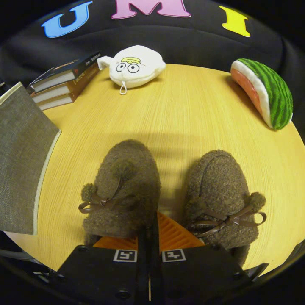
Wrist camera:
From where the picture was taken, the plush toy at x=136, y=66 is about eleven inches away.
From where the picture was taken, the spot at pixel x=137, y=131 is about ten inches away.
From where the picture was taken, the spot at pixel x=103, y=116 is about eleven inches away.
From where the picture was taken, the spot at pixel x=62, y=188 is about eight inches away.
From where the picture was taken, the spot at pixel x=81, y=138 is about ten inches away.
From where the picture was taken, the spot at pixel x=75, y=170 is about nine inches away.
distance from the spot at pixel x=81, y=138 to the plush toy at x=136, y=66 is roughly ten inches
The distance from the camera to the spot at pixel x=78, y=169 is nine inches.
